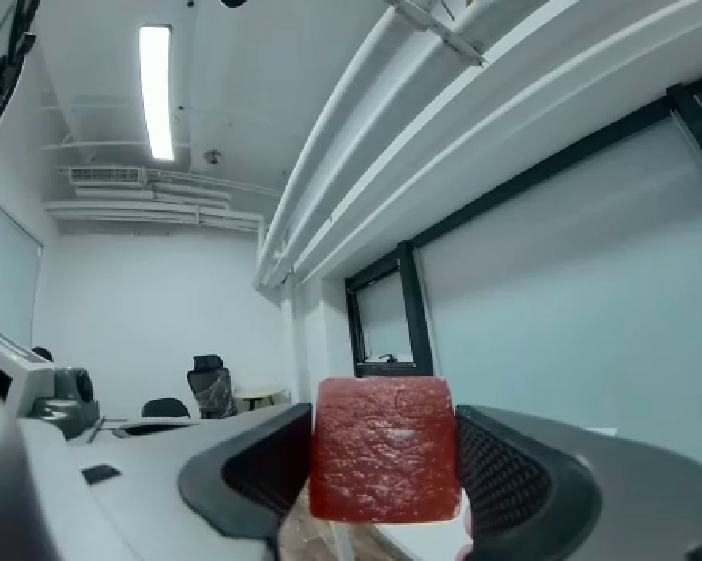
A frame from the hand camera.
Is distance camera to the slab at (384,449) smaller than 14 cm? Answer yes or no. yes
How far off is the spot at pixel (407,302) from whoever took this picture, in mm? 1603 mm
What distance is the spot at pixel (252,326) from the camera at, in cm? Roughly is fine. 294 cm
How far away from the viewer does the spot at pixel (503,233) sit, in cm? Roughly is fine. 107 cm
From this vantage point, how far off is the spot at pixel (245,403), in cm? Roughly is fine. 249 cm
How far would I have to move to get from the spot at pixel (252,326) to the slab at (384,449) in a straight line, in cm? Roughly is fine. 317 cm
